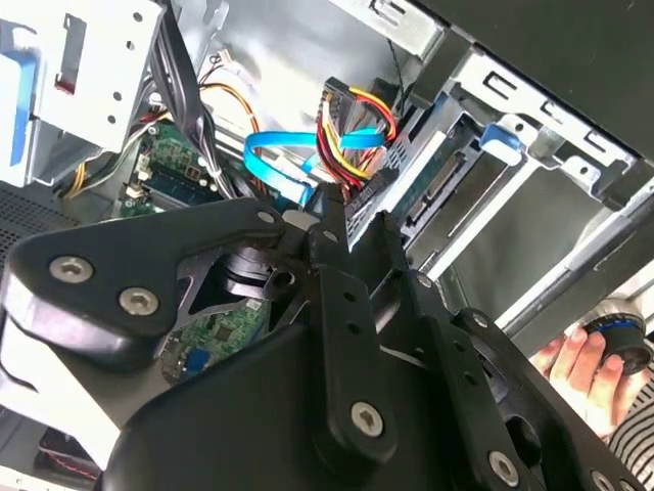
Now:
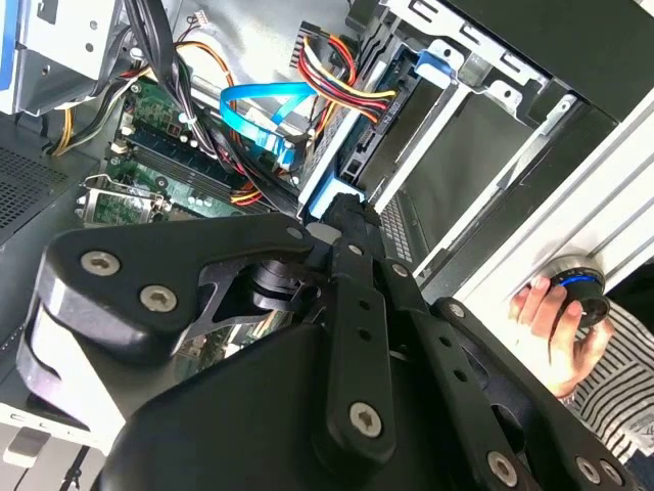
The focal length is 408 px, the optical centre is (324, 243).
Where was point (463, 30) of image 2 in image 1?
[544, 107]
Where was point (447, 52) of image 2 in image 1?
[519, 127]
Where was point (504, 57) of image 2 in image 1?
[588, 137]
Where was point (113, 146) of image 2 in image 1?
[129, 190]
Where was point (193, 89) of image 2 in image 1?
[216, 131]
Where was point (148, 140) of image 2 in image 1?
[166, 185]
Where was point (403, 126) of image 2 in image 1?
[459, 200]
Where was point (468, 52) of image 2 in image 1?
[541, 125]
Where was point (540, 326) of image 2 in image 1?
[579, 379]
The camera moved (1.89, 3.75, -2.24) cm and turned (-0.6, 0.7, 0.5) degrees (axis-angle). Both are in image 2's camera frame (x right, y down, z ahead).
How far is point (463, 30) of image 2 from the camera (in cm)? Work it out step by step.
In image 1: (544, 107)
Lens distortion: small
With the camera's turn undone = (544, 107) rotated by (0.6, -0.7, -0.5) degrees = (537, 101)
Parallax in x = 537 - 463 = 74 px
Pixels from centre = 537 - 324 = 213 px
Depth = (focal length × move right - pixels from centre × move ahead) / parallax = (408 × 1.89 - 213 × (-2.24)) / 74 = (771.12 - (-477.12)) / 74 = 1248.24 / 74 = 16.9 cm
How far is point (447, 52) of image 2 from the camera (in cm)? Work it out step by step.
In image 1: (519, 127)
Lens distortion: small
With the camera's turn undone = (519, 127) rotated by (0.6, -0.7, -0.5) degrees = (512, 121)
Parallax in y = 121 - 52 = 69 px
Pixels from centre = 121 - 243 = -122 px
Depth = (focal length × move down - pixels from centre × move ahead) / parallax = (408 × 3.75 - (-122) × (-2.24)) / 69 = (1530 - 273.28) / 69 = 1256.72 / 69 = 18.2 cm
